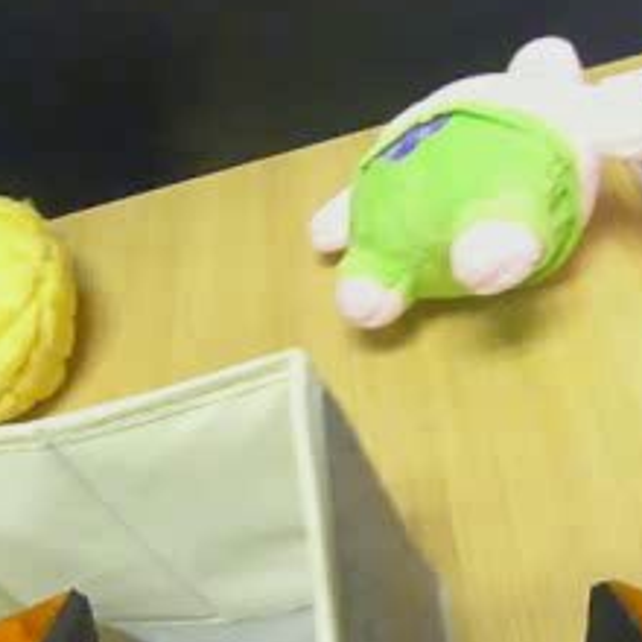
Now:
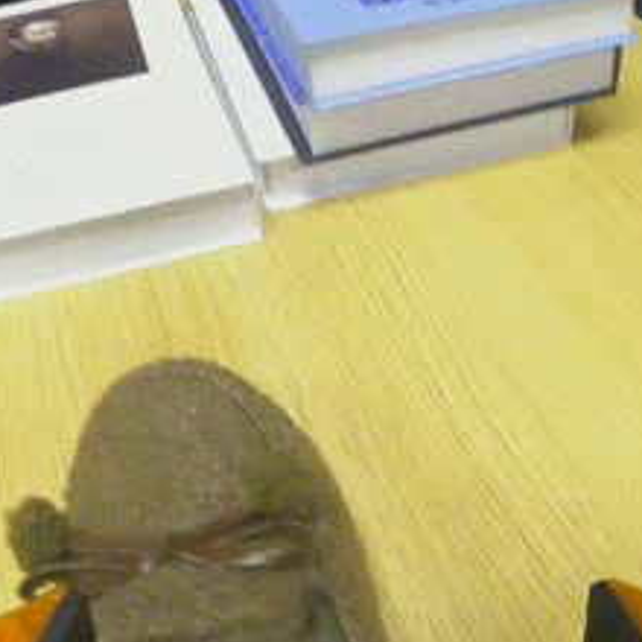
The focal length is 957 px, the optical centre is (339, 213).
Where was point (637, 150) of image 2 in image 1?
out of view
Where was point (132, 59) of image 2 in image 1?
out of view
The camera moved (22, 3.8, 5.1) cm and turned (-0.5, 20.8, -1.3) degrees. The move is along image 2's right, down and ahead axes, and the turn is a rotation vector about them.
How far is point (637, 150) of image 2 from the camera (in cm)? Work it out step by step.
In image 1: out of view, so can't triangulate
Estimated depth ≈ 47.1 cm
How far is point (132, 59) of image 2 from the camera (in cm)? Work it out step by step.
In image 1: out of view, so can't triangulate
Estimated depth ≈ 51.2 cm
